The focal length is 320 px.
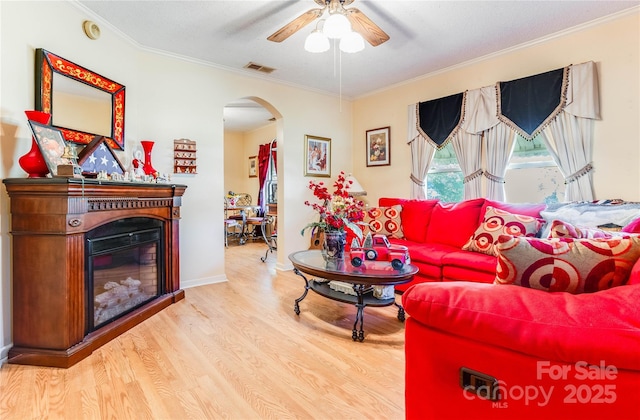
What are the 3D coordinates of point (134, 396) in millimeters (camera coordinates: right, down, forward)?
(-973, 979, 1676)

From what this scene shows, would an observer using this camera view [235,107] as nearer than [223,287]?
No

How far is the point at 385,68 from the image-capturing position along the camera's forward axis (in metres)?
3.93

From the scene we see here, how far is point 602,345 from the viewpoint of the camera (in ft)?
2.63

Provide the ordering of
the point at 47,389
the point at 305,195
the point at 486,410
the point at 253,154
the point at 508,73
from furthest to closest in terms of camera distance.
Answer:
the point at 253,154
the point at 305,195
the point at 508,73
the point at 47,389
the point at 486,410

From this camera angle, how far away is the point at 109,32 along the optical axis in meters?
2.90

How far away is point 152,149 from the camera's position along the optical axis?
339cm

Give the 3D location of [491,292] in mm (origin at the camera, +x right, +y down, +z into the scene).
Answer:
(551, 265, 1025)

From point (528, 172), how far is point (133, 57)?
4.24 m

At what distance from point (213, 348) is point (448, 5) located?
319 centimetres

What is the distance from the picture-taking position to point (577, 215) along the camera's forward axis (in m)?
2.60

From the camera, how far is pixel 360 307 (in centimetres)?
240

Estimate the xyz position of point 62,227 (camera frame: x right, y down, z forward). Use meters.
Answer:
(-1.61, 0.11, 2.00)

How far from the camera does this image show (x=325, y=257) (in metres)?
2.73

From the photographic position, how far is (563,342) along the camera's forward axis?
2.73ft

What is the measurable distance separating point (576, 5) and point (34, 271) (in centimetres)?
446

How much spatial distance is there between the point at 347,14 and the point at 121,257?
254 centimetres

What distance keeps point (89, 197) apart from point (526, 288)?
250 cm

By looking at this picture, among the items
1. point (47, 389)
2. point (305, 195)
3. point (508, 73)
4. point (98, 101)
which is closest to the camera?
point (47, 389)

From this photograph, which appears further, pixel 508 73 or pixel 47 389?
pixel 508 73

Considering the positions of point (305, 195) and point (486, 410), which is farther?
point (305, 195)

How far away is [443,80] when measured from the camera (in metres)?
4.02

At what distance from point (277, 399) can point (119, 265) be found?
5.74ft
